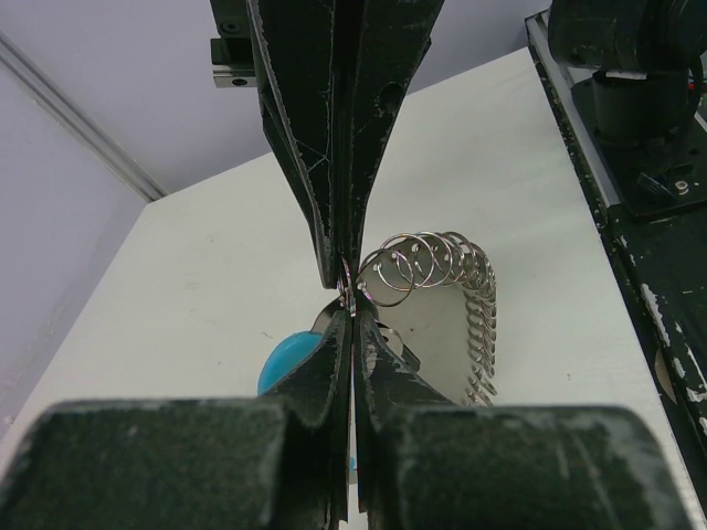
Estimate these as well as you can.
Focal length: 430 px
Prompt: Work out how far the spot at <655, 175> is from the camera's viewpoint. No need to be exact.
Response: 325 mm

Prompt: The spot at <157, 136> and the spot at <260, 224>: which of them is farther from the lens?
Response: the spot at <157, 136>

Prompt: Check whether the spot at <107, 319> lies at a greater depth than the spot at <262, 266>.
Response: yes

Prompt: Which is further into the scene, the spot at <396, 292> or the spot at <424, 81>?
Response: the spot at <424, 81>

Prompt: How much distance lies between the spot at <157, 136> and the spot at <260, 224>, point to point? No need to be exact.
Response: 355 mm

